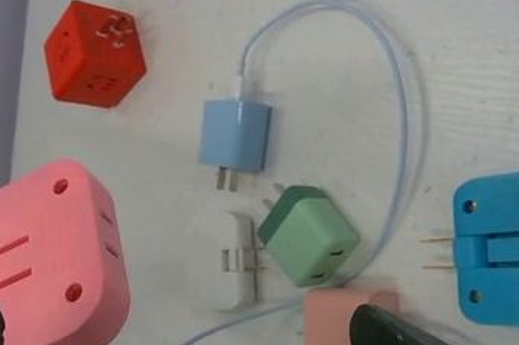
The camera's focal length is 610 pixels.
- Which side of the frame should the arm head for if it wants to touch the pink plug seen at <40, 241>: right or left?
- left
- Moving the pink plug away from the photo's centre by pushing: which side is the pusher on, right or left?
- right
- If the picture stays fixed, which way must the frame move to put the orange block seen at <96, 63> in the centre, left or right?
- left
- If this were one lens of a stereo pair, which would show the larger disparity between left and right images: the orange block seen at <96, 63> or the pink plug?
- the pink plug
